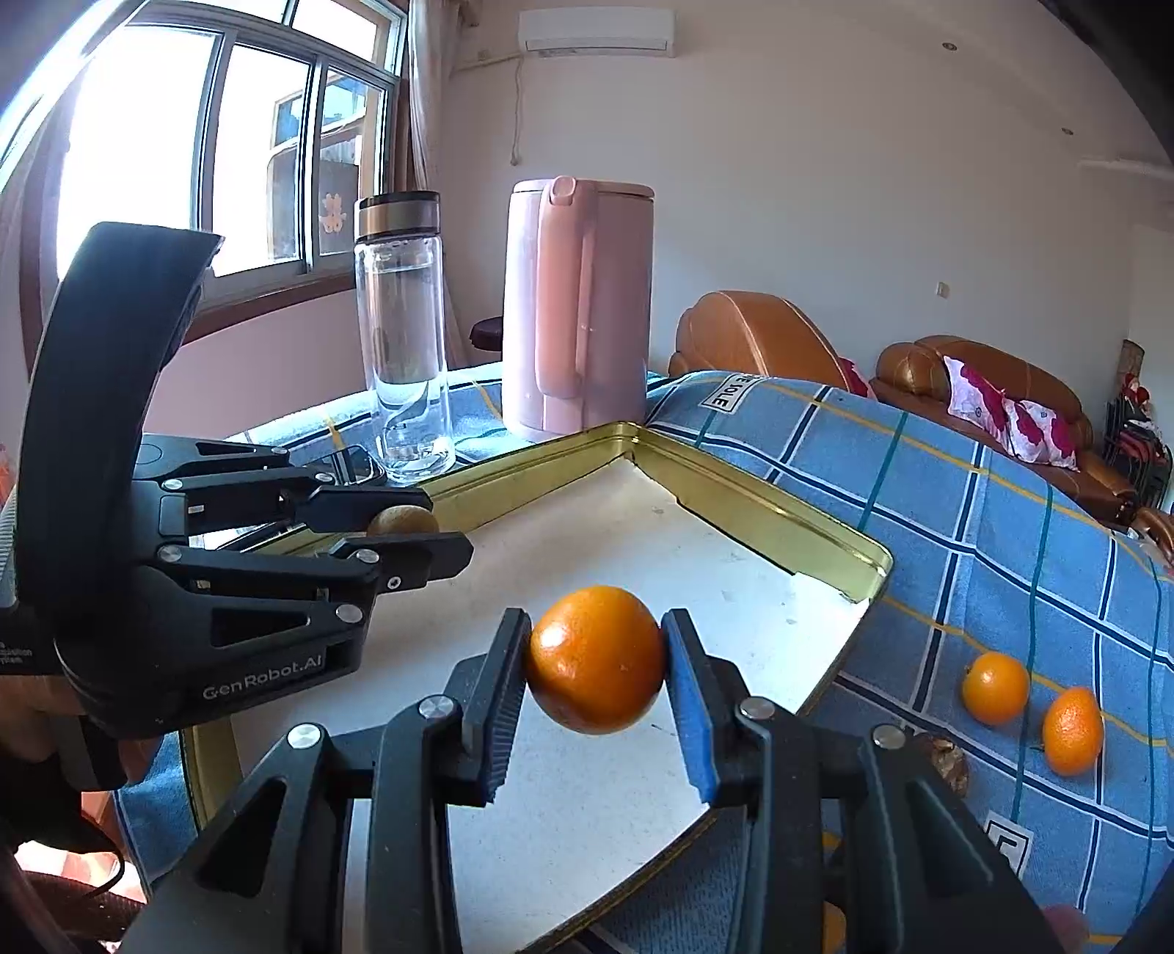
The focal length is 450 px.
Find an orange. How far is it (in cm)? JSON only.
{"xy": [596, 647], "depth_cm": 9.8}
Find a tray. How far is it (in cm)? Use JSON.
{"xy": [776, 584], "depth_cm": 22.7}
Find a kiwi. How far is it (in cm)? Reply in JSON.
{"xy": [405, 518], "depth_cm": 15.5}
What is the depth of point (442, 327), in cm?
30.0
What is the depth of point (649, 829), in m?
0.12
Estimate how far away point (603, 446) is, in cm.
29.4
